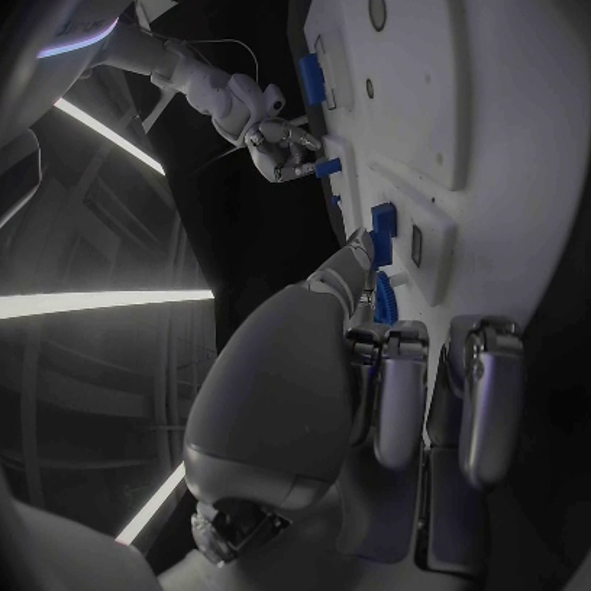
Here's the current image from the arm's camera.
depth at the point at column 390, row 165: 0.133 meters.
depth at the point at column 477, row 236: 0.064 meters.
depth at the point at column 442, row 323: 0.112 meters.
depth at the point at column 161, row 396: 1.741 meters.
depth at the point at column 475, row 199: 0.059 meters.
depth at the point at column 439, row 332: 0.118 meters.
sensor-to-point at column 451, row 309 distance: 0.098 meters.
